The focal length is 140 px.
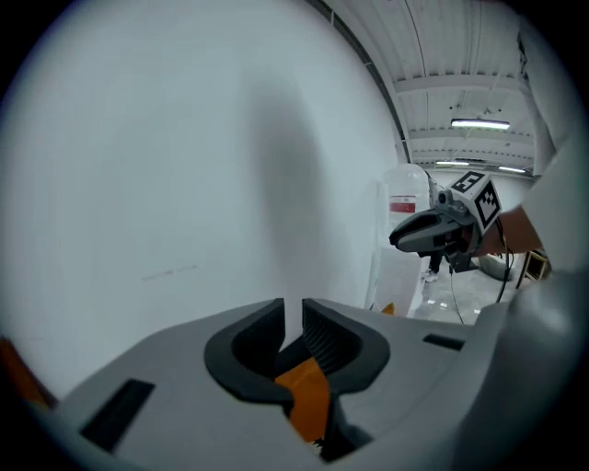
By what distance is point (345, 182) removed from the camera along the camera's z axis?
0.52 meters

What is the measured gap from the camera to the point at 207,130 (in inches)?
7.54

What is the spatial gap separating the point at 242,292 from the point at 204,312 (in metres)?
0.09

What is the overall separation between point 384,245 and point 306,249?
2.390 feet

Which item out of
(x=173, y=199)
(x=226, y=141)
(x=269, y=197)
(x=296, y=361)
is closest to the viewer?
(x=173, y=199)

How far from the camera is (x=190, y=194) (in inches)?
7.70

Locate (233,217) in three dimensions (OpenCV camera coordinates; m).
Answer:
(-0.108, -0.034, 0.250)

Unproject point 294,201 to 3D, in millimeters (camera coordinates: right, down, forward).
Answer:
(12, -87, 348)

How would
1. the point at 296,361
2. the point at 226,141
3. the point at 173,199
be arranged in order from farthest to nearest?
the point at 296,361 → the point at 226,141 → the point at 173,199

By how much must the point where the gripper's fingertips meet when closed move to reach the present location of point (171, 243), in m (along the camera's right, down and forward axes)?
(-0.199, -0.041, 0.073)

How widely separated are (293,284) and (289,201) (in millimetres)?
227

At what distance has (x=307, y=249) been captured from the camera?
0.40 m

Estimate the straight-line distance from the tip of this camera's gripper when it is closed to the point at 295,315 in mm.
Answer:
352

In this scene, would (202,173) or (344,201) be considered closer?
(202,173)

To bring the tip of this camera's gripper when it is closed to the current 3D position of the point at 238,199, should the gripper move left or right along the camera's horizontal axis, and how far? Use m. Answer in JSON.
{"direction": "left", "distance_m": 0.107}

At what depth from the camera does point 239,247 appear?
0.871 feet

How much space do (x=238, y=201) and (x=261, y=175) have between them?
77 mm

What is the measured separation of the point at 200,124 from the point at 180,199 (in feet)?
0.46

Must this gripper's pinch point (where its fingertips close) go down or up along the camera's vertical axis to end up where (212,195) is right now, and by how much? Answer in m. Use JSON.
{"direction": "up", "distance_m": 0.124}

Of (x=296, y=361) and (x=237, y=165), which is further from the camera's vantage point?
(x=296, y=361)

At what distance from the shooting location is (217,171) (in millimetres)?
219

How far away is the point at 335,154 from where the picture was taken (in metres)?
0.45

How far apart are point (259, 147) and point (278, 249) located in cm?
23.6

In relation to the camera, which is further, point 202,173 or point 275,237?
point 275,237

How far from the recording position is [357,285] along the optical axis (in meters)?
0.72

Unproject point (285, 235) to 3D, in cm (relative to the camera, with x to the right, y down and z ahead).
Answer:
(-1.2, -0.2, 34.0)

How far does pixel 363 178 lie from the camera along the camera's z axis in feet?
2.10
